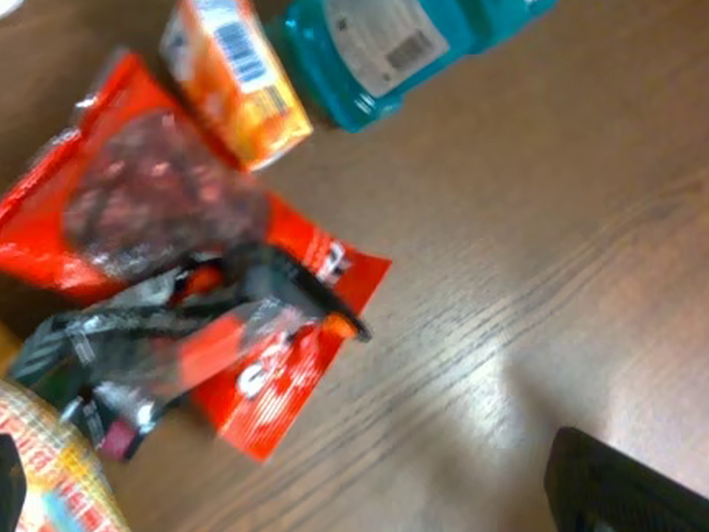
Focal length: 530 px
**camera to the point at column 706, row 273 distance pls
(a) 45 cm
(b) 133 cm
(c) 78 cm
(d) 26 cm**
(a)

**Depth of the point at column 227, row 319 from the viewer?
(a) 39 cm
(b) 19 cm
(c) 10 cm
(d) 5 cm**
(b)

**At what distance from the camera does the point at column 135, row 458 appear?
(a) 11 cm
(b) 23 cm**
(b)

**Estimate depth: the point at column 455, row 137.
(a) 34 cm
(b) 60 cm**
(a)

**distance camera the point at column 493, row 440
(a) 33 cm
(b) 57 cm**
(a)

